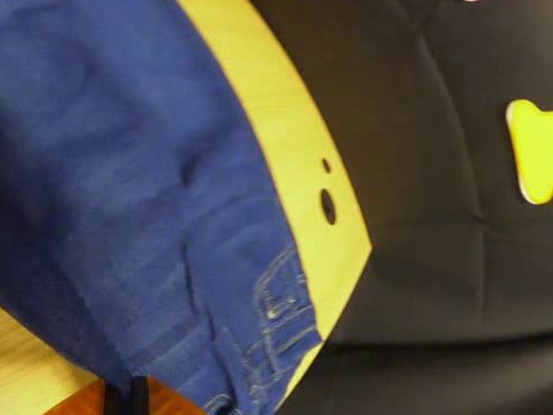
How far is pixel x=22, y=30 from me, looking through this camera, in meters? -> Pixel x=22, y=30 sits about 0.15 m away.
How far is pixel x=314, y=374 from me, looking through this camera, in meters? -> Pixel x=314, y=374 sits about 0.64 m away.
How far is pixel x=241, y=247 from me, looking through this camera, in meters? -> Pixel x=241, y=247 sits about 0.27 m away.
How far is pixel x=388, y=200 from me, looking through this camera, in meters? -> Pixel x=388, y=200 sits about 0.59 m away.
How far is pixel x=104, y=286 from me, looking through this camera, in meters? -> Pixel x=104, y=286 sits about 0.16 m away.
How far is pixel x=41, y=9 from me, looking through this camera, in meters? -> Pixel x=41, y=9 sits about 0.17 m away.
